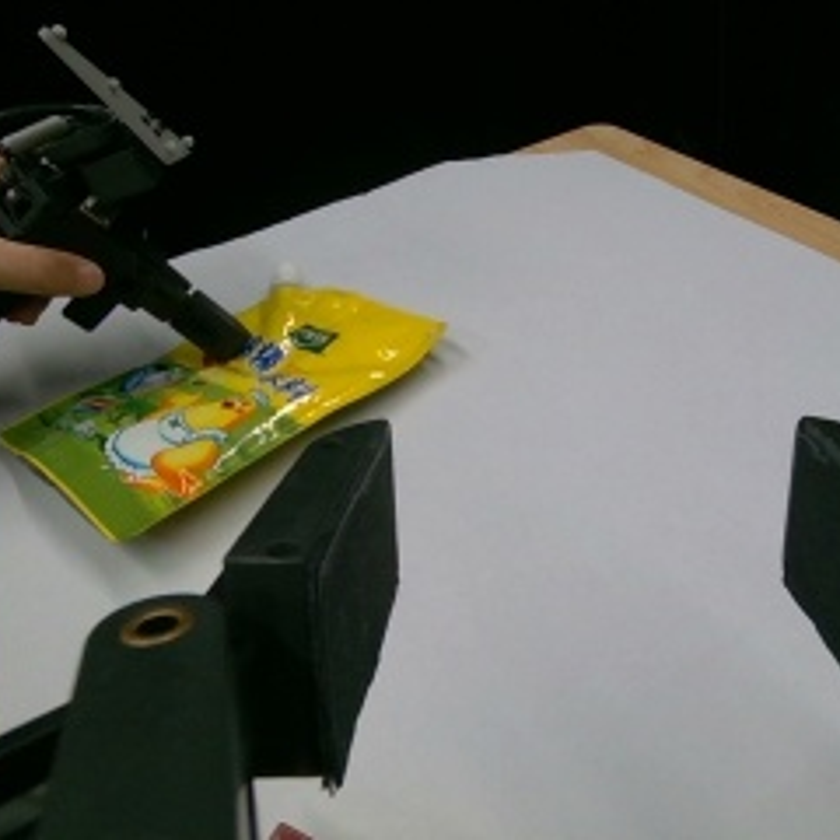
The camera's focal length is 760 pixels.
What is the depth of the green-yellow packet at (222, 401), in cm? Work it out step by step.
Physical size ~ 19.8 cm
Opposite edges: (62, 486), (399, 308)
Size in pixels = sqrt((399 - 62)**2 + (486 - 308)**2) = 381 px
Depth = focal length * physical size / size in pixels = 760 * 19.8 / 381 = 39.5 cm
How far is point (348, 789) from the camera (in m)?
0.26
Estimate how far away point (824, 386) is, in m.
0.40
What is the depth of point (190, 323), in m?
0.42
